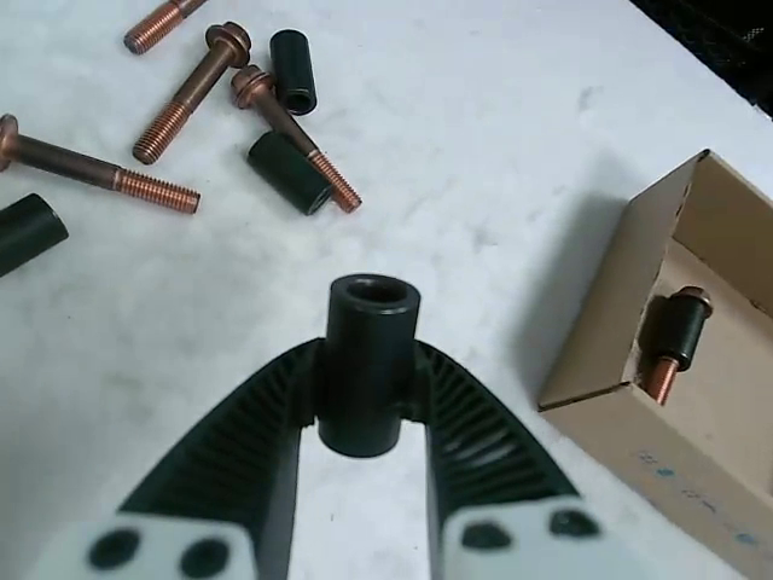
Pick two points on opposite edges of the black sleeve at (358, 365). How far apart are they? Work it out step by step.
Actual span ~ 2.1 cm
Endpoints: (317, 364), (414, 368)
Span in the image = sqrt((414 - 317)**2 + (368 - 364)**2) = 97 px
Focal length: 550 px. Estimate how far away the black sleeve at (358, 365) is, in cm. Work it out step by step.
Depth = focal length * actual span / span in the image = 550 * 2.1 / 97 = 11.9 cm
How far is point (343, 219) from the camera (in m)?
0.236
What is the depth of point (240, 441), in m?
0.095
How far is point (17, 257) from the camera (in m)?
0.174
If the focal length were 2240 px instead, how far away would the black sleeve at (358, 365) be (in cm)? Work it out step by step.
Depth = focal length * actual span / span in the image = 2240 * 2.1 / 97 = 48.5 cm
